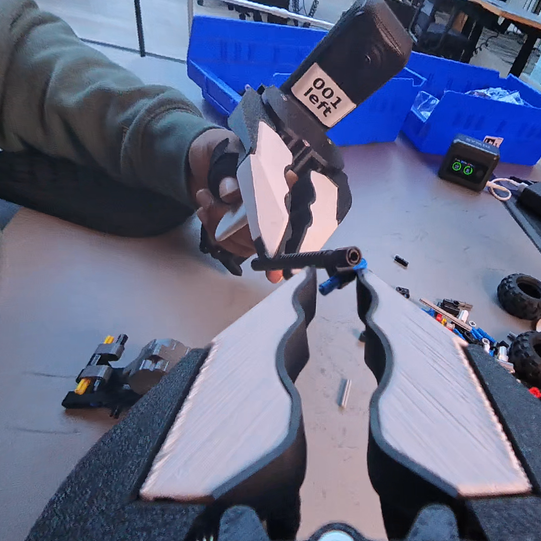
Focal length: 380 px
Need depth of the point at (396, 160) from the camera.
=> Estimated at 599 millimeters.
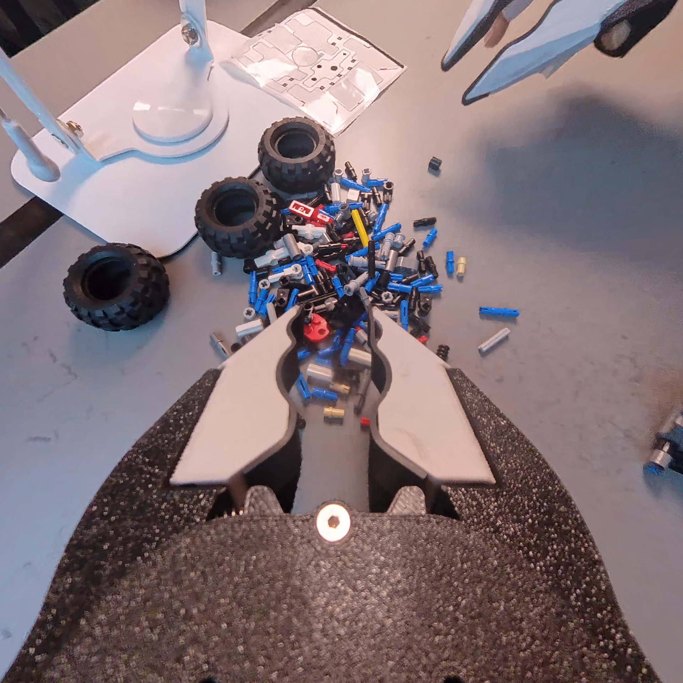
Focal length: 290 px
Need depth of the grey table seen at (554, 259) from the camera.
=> Estimated at 201 millimeters.
